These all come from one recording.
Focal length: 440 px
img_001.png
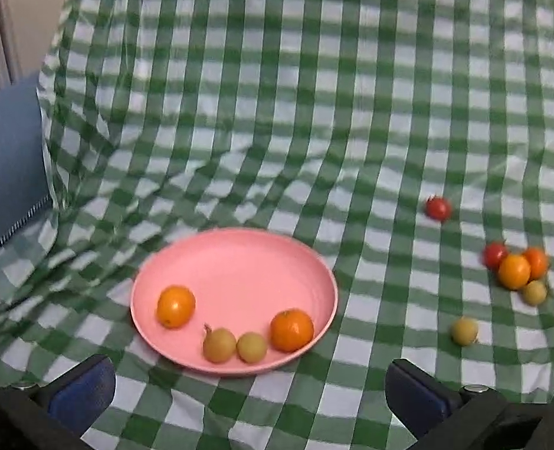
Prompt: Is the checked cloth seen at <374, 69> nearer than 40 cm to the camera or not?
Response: nope

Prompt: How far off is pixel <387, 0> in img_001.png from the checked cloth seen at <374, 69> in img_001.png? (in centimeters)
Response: 12.3

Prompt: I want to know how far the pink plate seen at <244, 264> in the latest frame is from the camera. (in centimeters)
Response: 47.5

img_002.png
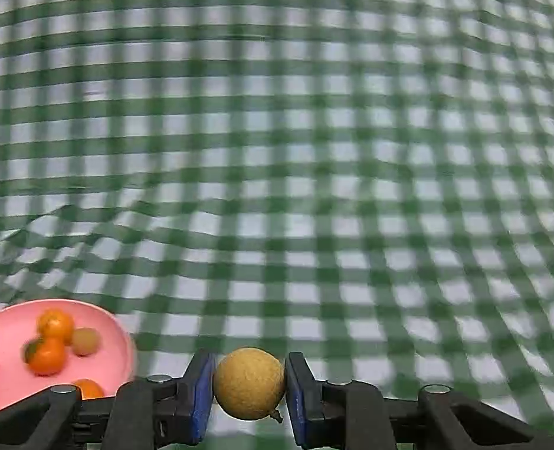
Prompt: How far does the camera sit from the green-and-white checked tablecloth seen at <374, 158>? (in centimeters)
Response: 60.1

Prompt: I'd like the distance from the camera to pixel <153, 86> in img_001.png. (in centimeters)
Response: 68.0

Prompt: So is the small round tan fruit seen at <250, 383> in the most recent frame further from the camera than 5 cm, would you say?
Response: yep

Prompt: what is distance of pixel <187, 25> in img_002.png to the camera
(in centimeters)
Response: 62.3

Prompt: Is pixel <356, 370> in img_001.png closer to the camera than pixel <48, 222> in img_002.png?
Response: yep

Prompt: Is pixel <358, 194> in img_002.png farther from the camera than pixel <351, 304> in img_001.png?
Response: yep

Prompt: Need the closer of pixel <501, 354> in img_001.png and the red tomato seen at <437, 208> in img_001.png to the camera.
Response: pixel <501, 354> in img_001.png

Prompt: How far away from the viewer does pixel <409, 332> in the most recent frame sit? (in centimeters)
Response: 41.9

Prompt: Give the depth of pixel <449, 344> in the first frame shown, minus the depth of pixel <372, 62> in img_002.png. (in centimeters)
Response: -25.6

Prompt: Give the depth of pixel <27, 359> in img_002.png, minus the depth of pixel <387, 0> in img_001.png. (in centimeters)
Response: -30.0

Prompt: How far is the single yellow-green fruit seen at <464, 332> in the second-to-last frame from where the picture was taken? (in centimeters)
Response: 38.1

